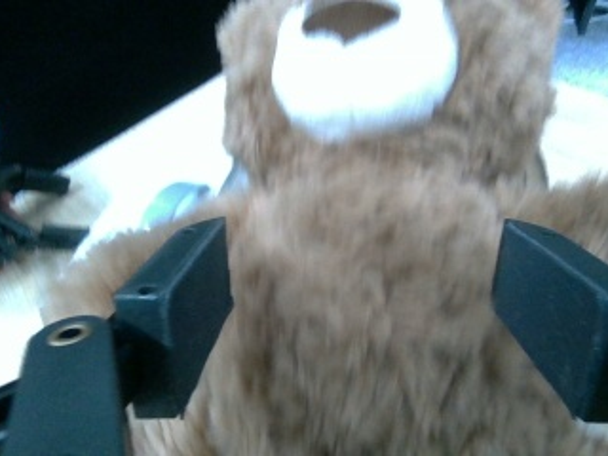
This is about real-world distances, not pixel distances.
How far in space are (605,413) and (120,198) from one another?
454 millimetres

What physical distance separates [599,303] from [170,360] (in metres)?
0.071

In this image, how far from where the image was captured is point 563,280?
73 millimetres

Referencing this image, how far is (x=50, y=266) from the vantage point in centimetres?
39.4

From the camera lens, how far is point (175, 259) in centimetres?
8.0

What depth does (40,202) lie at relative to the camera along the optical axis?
1.524ft

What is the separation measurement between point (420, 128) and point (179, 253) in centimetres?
10.2

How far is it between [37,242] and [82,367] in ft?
1.206

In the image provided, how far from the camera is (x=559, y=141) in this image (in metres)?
0.379

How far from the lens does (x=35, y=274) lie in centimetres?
39.1

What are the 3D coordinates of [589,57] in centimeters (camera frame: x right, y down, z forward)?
(101.8, -60.6, 141.8)

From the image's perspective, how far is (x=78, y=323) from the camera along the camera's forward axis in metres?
0.067

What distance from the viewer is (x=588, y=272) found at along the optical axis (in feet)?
0.230

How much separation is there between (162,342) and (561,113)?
0.458 metres

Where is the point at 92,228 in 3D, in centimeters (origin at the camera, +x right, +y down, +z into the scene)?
(-21.3, 0.1, 42.4)

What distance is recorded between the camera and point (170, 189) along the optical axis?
357 mm

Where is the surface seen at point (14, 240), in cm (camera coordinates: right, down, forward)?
(-24.3, 1.0, 35.5)
